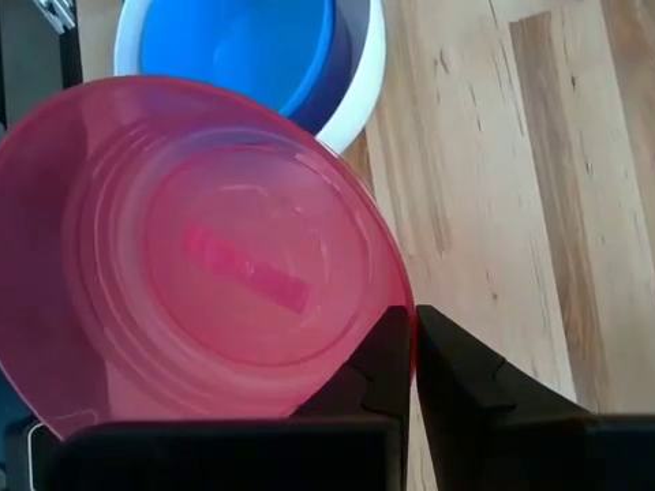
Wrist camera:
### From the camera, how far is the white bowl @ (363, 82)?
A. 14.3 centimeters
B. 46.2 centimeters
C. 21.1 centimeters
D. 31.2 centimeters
C.

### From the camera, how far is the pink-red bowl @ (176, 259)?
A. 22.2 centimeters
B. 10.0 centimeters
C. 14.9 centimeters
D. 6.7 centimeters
C.

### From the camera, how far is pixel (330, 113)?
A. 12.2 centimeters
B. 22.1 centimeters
B.

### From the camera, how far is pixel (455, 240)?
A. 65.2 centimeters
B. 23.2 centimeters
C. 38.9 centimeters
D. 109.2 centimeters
B.

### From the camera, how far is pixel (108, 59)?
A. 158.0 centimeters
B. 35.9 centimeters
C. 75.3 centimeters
B.

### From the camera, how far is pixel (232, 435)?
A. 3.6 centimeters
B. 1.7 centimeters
A.

